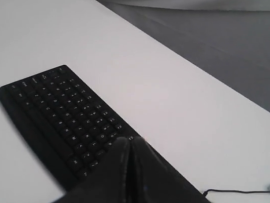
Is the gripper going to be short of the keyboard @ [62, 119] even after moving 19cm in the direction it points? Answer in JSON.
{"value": true}
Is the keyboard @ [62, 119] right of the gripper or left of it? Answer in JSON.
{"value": "left"}
